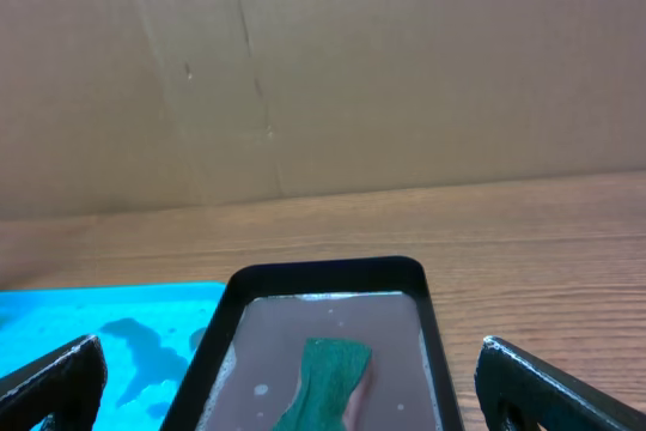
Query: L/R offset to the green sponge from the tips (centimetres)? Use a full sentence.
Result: The horizontal offset in the image from the tool tip to the green sponge is 3.4 centimetres to the right.
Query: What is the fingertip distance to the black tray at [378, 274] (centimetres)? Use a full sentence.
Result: The straight-line distance between the gripper tips and the black tray is 30.2 centimetres.
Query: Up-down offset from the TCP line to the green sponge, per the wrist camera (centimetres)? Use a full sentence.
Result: Measured in the wrist cam image, the green sponge's vertical distance from the end effector's aim line is 14.8 centimetres down.
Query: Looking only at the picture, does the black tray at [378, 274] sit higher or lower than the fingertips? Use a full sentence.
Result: In the picture, the black tray at [378, 274] appears higher than the fingertips.
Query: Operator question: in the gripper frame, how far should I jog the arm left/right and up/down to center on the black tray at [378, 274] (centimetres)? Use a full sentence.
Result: To center the black tray at [378, 274] on the tool axis, the gripper moves 8.7 centimetres to the right and 14.2 centimetres down.
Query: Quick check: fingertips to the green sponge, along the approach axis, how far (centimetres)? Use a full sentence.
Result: The axial distance from the jaws to the green sponge is 14.8 centimetres.
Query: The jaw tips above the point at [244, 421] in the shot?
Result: Yes.
